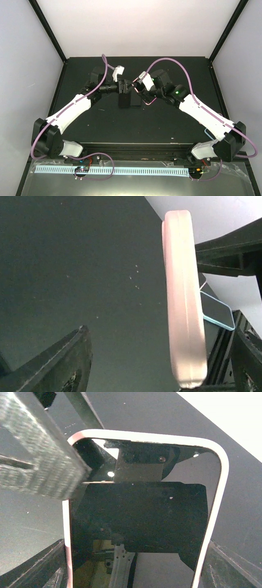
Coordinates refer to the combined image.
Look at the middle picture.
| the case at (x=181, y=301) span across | 1.2 centimetres. |
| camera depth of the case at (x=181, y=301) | 8.6 centimetres. |
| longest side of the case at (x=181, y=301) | 7.3 centimetres. |
